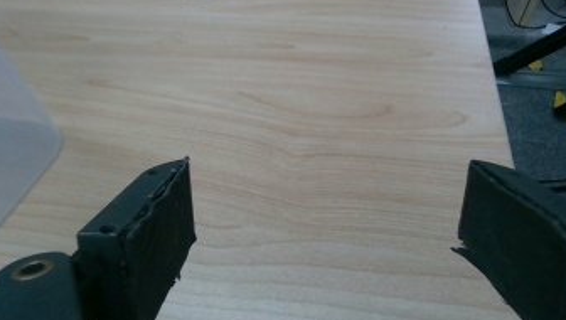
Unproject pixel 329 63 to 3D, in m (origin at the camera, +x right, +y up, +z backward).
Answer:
(0.033, 0.068, -0.256)

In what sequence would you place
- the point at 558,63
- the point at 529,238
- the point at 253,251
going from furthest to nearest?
the point at 558,63
the point at 253,251
the point at 529,238

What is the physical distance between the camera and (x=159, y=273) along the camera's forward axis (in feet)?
0.251

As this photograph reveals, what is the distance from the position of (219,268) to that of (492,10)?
1.579m

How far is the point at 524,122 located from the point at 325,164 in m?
1.031

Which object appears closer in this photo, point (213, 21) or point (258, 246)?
point (258, 246)

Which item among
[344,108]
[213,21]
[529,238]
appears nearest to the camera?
[529,238]

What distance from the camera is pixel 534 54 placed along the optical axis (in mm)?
1029

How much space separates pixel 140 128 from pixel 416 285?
7.08 inches

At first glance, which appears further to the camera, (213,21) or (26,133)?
(213,21)

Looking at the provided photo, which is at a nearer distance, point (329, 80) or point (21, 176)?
point (21, 176)

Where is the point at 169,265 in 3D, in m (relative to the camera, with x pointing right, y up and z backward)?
(-0.025, -0.023, -0.081)

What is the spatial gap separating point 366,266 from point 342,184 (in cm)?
4.5

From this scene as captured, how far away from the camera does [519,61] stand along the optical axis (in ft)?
3.477

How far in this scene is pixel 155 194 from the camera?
0.079 m

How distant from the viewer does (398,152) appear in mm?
198

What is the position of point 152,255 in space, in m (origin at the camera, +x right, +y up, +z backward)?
(-0.026, -0.019, -0.074)

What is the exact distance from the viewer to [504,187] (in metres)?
0.078

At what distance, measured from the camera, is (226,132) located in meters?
0.221

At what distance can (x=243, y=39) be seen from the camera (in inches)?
11.29

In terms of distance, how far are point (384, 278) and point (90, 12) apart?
0.344 m

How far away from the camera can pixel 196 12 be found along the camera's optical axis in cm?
32.2

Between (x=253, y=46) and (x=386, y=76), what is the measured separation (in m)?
0.103
